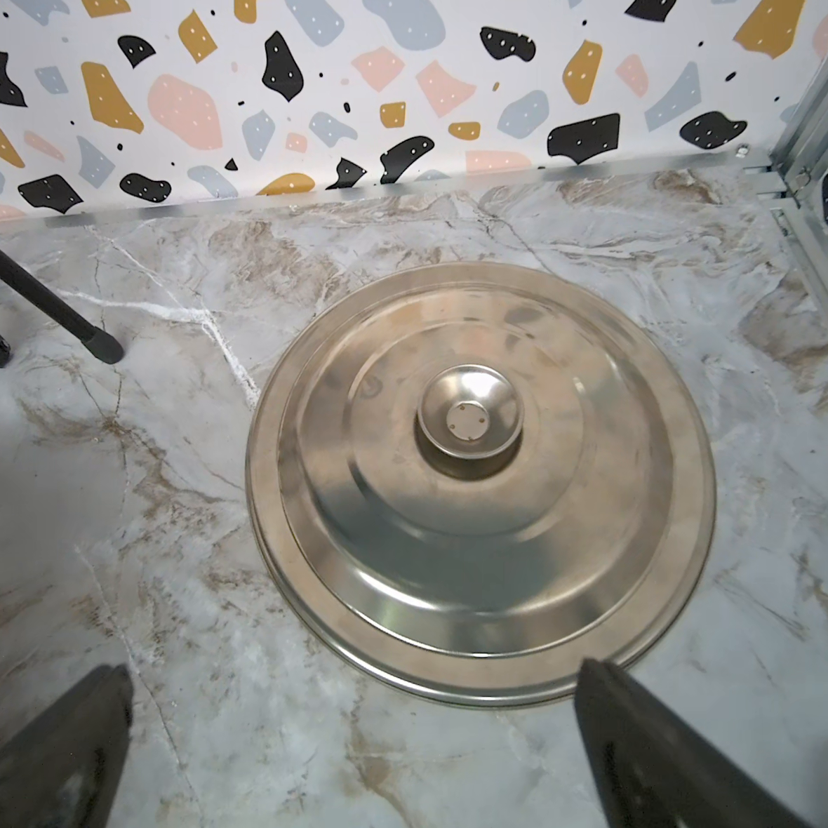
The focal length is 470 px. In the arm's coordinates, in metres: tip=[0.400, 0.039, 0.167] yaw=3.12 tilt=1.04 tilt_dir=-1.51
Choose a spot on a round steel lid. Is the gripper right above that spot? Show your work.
Round steel lid: at (484, 481)
Spot straight below the gripper: (409, 718)
Gap right in the picture: about 0.047 m
Gap up in the picture: about 0.102 m
Picture right, in the arm's axes = (cos(yaw), sin(yaw)) = (cos(3.12), sin(3.12)) = (-1.000, 0.022)
Picture up, in the arm's axes = (-sin(yaw), cos(yaw)) = (-0.022, -1.000)
Move = gap right * picture right + gap up * picture up = 0.047 * (-1.000, 0.022) + 0.102 * (-0.022, -1.000) = (-0.049, -0.101) m
Target = tip + move = (0.400, 0.039) + (-0.049, -0.101) = (0.351, -0.062) m
Distance to move = sqrt((-0.049)^2 + (-0.101)^2) = 0.112 m
Lined up (within 0.02 m)? 0.112 >= 0.02, so no
